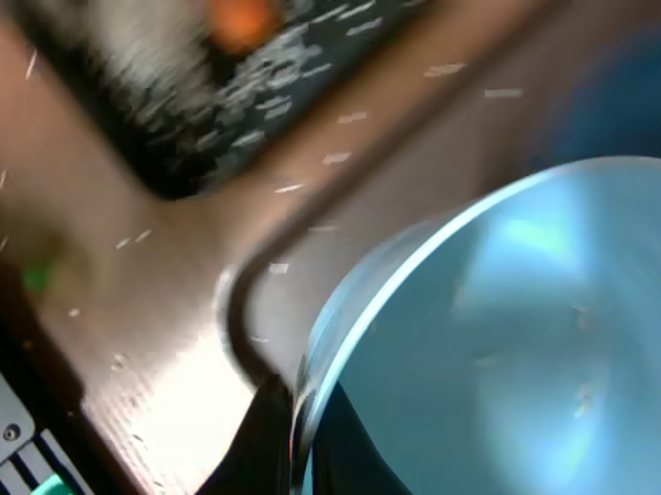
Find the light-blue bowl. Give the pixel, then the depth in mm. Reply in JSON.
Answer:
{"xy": [529, 330], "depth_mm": 123}

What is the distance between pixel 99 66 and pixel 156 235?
10.7 cm

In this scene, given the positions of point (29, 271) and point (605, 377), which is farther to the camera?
point (29, 271)

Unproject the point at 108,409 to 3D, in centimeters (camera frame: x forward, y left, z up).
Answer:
(26.9, 13.8, -10.0)

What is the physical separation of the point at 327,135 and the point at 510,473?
0.182m

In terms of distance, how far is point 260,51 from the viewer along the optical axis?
0.249 metres

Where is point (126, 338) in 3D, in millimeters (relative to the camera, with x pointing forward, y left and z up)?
(265, 125, -56)

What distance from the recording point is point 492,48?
0.777ft

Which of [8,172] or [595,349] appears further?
[8,172]

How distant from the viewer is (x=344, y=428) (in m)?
0.072

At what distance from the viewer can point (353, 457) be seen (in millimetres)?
64

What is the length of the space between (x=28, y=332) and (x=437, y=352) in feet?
0.884

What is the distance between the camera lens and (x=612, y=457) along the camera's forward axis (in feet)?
0.413

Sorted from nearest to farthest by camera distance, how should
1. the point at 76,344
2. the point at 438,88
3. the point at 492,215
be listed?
1. the point at 492,215
2. the point at 438,88
3. the point at 76,344

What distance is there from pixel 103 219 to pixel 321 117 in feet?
0.475

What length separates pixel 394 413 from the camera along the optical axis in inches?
4.68

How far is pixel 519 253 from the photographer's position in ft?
0.390

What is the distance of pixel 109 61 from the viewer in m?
0.257
